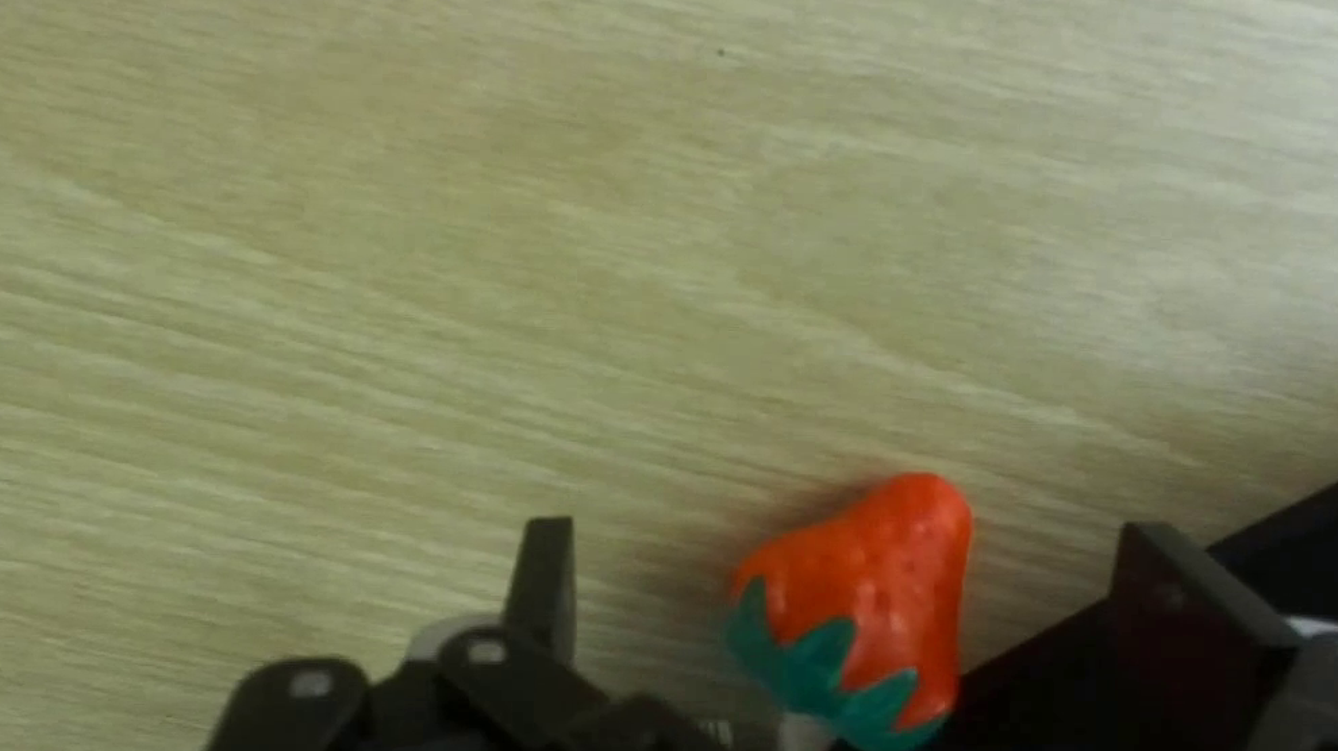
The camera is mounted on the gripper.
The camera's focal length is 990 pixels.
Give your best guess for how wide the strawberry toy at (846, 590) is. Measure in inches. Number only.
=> 1.5
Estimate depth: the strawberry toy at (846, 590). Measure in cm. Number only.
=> 16.4
